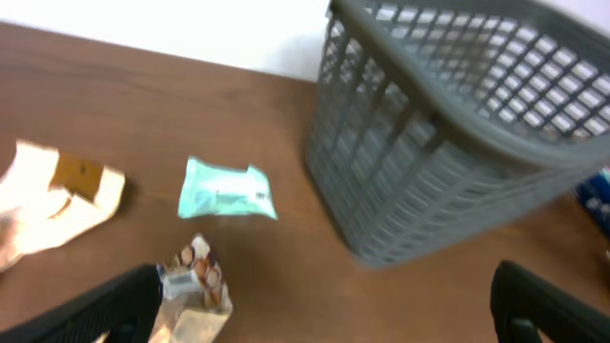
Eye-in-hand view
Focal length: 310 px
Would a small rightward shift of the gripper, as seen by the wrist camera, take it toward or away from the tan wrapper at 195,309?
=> away from
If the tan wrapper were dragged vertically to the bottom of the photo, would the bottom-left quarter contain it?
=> yes
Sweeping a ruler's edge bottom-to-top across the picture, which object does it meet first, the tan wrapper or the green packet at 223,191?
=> the tan wrapper
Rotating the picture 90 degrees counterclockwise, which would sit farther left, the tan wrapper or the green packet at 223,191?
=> the green packet
